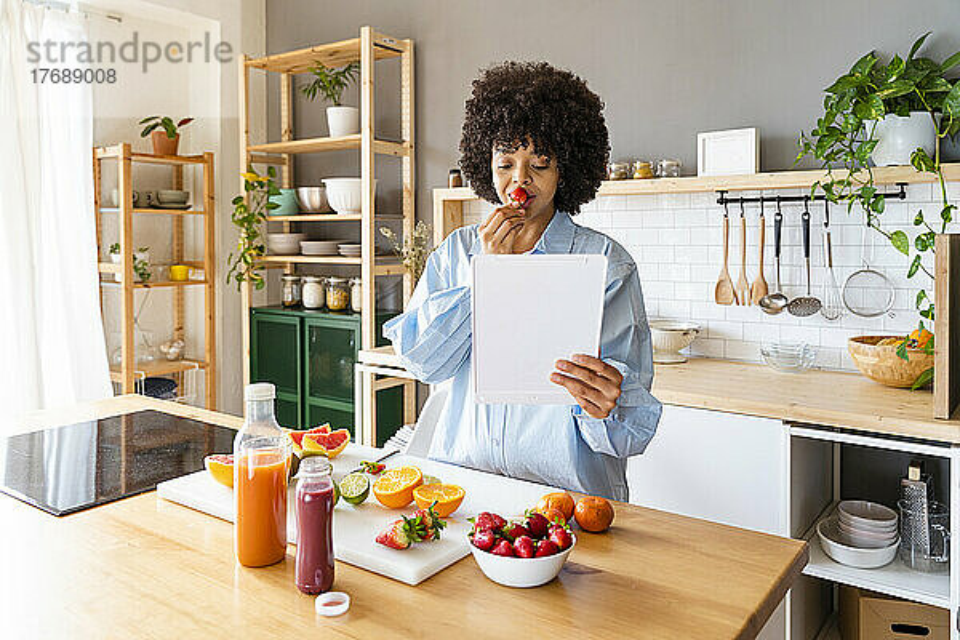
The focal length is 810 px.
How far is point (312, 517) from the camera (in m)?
1.214
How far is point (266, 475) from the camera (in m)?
1.305
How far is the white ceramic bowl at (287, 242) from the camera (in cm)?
450.8
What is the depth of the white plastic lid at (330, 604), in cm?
116.9
